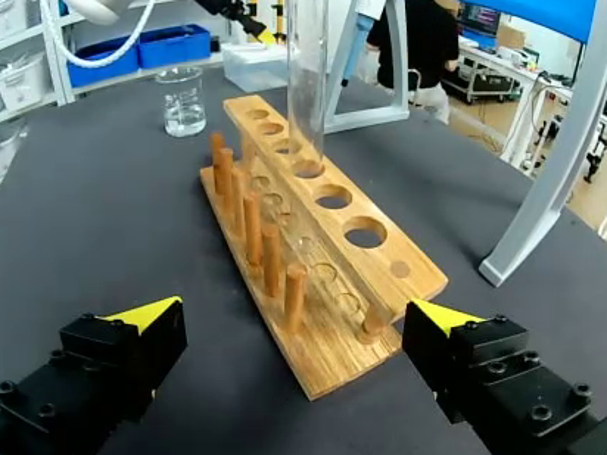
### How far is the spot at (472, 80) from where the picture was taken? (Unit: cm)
252.1 centimeters.

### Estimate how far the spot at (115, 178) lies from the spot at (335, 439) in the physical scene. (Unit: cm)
33.7 centimeters.

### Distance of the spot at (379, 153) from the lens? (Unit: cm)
36.9 centimeters.

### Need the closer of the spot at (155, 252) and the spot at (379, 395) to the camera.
The spot at (379, 395).

